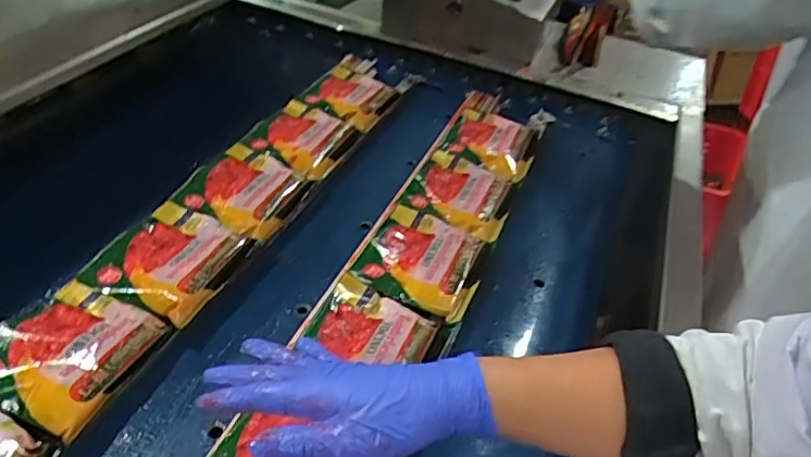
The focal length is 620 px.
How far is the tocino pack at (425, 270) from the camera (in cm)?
70.0
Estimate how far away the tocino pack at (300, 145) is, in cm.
91.3
